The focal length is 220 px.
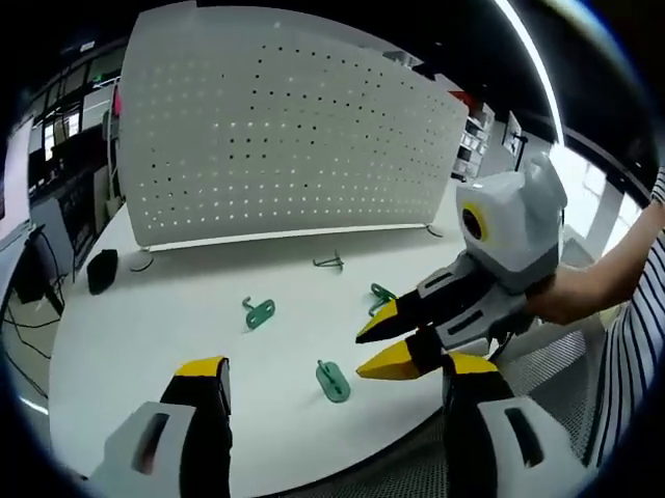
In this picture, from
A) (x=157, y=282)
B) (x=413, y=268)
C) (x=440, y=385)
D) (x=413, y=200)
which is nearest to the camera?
(x=440, y=385)

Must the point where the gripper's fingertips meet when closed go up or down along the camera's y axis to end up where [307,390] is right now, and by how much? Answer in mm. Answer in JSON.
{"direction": "down", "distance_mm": 85}

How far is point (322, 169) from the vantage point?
0.36m

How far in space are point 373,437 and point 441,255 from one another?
41.5 cm

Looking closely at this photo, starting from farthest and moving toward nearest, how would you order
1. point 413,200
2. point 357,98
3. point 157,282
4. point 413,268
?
point 413,200, point 413,268, point 357,98, point 157,282

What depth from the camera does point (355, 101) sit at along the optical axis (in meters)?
0.30

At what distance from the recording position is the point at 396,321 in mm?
170

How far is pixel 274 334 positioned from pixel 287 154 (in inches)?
10.56

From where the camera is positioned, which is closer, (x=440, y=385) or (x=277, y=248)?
(x=440, y=385)

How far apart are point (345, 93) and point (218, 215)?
293 mm

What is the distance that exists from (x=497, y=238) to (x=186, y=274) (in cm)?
36.8

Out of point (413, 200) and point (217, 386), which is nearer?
point (217, 386)

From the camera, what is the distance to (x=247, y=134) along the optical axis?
0.898 ft

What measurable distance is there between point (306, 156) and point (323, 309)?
0.24m

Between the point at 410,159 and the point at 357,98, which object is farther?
the point at 410,159

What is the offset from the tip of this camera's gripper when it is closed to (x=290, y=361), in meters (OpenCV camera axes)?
(-0.045, 0.063, 0.091)

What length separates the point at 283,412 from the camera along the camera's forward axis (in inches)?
6.54

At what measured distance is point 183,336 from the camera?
0.20 meters

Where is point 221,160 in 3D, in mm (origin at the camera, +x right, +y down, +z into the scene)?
(-170, -145, 279)

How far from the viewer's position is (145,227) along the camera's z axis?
0.889 feet

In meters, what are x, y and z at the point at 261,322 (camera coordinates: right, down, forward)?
(-0.087, 0.079, 0.245)

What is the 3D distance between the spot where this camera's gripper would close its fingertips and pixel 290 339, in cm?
13.2

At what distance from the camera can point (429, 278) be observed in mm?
181

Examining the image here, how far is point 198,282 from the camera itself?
0.28 m

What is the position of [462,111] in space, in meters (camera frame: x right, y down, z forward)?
(0.324, -0.365, 0.394)

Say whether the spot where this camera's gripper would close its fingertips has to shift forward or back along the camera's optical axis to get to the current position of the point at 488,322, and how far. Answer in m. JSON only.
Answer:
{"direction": "back", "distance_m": 0.018}

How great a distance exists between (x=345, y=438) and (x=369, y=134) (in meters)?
0.45
